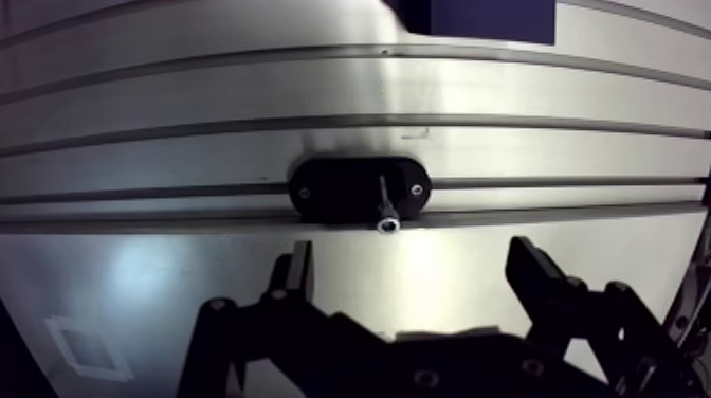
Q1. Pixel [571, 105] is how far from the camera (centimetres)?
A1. About 27.5 centimetres.

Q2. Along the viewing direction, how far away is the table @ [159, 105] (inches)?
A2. It's about 10.8 inches away.

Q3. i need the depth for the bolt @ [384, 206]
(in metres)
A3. Looks like 0.267 metres.

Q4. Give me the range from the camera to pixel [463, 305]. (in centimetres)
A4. 34.2 centimetres, roughly.

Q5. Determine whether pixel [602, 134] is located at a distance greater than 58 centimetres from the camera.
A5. no

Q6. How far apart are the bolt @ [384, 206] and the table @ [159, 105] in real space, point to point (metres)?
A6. Approximately 0.180 metres.

